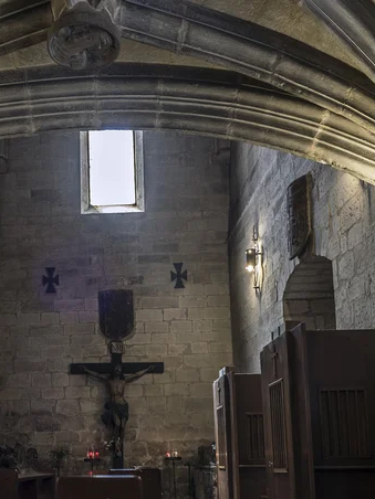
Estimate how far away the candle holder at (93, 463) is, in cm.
1420.3
